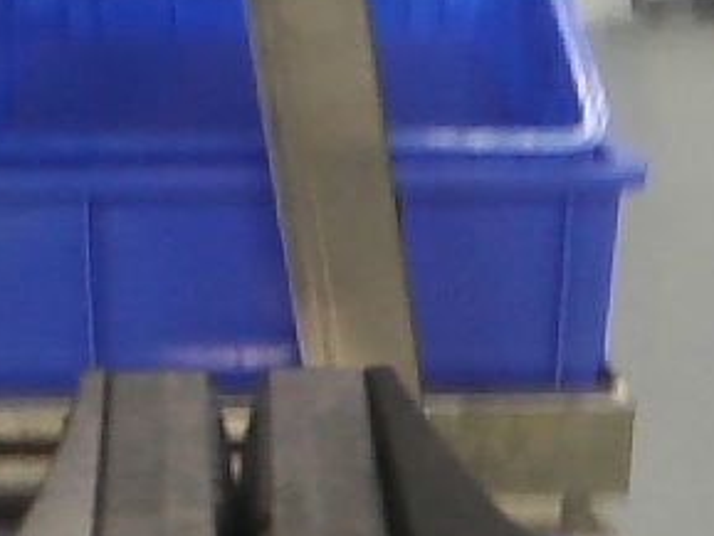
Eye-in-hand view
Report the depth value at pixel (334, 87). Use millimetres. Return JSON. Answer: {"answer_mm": 610}
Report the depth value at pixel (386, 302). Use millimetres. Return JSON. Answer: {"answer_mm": 662}
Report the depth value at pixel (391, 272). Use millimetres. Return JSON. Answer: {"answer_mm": 653}
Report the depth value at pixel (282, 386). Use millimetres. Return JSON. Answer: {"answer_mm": 116}
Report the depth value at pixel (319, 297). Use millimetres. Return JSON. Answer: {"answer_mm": 663}
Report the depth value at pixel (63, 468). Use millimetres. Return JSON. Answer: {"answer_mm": 103}
